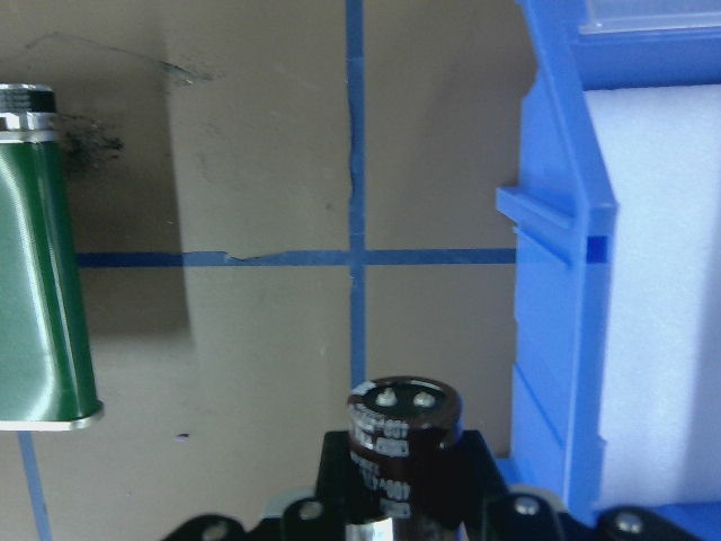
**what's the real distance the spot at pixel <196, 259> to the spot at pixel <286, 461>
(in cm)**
15.8

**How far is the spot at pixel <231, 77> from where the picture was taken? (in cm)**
30.3

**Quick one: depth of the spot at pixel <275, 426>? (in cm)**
36.6

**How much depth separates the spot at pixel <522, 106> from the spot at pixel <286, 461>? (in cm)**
6.9

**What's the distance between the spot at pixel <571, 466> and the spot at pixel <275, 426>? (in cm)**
21.5

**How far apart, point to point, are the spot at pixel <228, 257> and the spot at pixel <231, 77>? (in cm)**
10.9

